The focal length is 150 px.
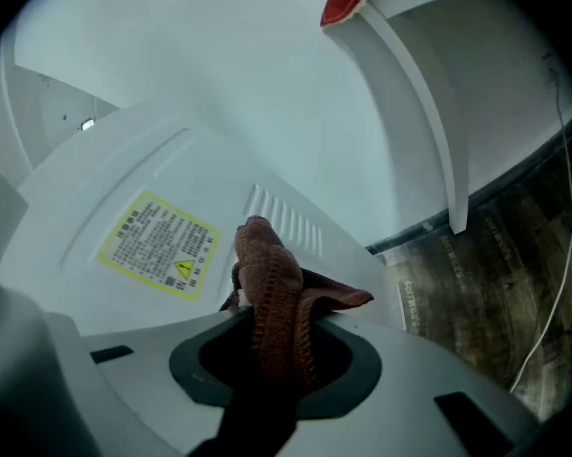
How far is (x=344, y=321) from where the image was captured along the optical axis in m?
0.075

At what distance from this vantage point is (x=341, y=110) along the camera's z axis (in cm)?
25.5

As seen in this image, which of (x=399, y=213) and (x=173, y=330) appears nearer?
(x=173, y=330)

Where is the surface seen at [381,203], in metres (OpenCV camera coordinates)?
(0.297, -0.079, 0.430)

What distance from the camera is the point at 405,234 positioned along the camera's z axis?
1.745 ft

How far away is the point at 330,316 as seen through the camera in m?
0.082

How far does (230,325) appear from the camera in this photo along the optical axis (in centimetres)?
6.9

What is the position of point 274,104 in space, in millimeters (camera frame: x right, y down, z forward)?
(-20, -250, 257)

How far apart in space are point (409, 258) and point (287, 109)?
68.1cm

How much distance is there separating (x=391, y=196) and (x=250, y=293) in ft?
1.590

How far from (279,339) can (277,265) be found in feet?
0.152

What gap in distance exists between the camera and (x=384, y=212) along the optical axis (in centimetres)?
45.7

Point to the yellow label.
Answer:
[158, 245]

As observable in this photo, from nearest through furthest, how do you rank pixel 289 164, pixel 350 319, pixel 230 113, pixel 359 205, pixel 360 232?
pixel 350 319, pixel 230 113, pixel 289 164, pixel 359 205, pixel 360 232

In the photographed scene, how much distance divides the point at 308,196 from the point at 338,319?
39.3 centimetres

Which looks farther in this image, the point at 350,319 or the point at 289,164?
the point at 289,164

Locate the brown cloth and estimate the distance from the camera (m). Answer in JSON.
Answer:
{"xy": [267, 264], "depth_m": 0.095}

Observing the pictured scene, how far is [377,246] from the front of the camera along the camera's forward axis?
612mm

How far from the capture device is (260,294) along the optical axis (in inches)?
3.42
